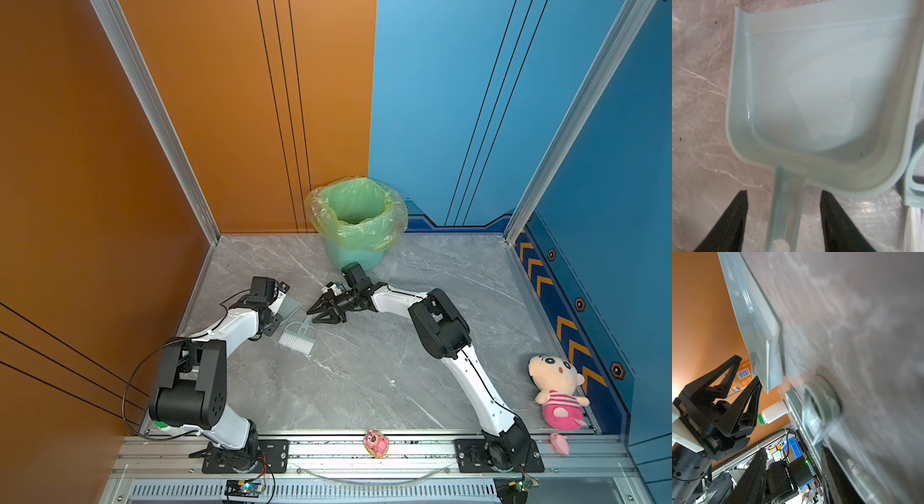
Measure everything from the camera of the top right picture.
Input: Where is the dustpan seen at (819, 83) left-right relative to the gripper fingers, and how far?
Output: Should be 2.8 cm right.
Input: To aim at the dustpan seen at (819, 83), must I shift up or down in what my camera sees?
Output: Up, in the camera frame.
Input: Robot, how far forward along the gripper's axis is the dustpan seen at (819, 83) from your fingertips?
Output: 5.0 cm.
